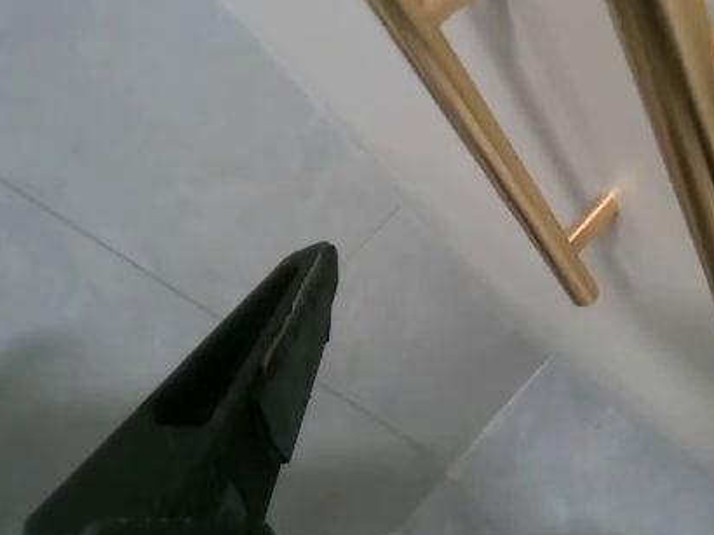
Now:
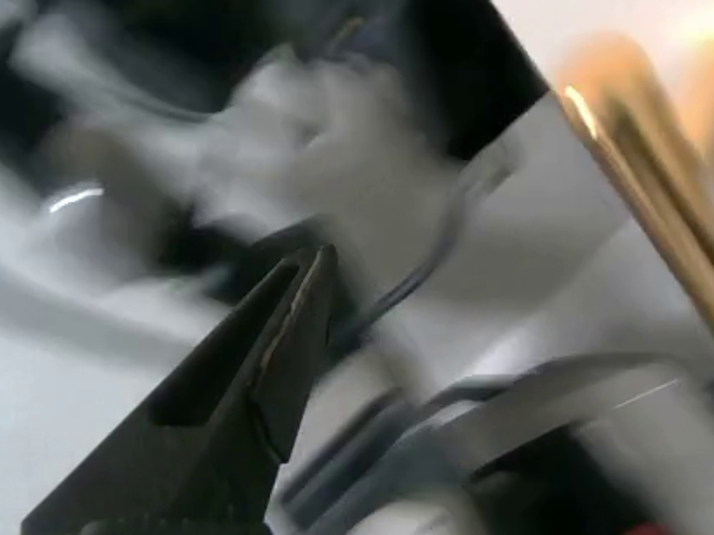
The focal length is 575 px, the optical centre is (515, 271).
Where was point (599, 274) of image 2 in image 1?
[470, 483]
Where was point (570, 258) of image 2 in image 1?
[433, 473]
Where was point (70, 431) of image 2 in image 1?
out of view
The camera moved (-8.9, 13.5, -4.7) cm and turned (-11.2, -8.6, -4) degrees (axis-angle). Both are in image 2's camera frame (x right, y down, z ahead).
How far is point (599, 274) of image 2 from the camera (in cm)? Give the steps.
In image 1: (470, 483)
Lens distortion: small
Corrected for the turn = (470, 483) rotated by (11.2, 8.6, 4) degrees = (547, 362)
Shift in y = 362 - 274 = 88 px
Pixels from centre = 362 - 271 = 91 px
Depth = (focal length · move down - pixels from centre · move ahead) / shift = (575 · 13.5 - 91 · (-4.7)) / 88 = (7762.5 - (-427.7)) / 88 = 8190.2 / 88 = 93.1 cm
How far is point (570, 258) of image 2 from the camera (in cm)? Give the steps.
In image 1: (433, 473)
Lens distortion: small
Corrected for the turn = (433, 473) rotated by (11.2, 8.6, 4) degrees = (513, 349)
Shift in y = 349 - 258 = 91 px
Pixels from centre = 349 - 271 = 78 px
Depth = (focal length · move down - pixels from centre · move ahead) / shift = (575 · 13.5 - 78 · (-4.7)) / 91 = (7762.5 - (-366.6)) / 91 = 8129.1 / 91 = 89.3 cm
